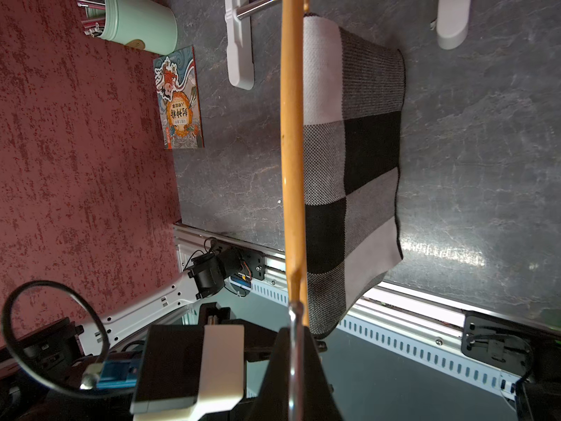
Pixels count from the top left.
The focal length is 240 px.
closest to lens, the scarf located at (367, 145) or point (243, 84): scarf located at (367, 145)
depth to point (380, 263) (cm): 36.6
lens-to-point (436, 396) distance (cm): 41.0
point (529, 356) camera distance (cm): 27.8
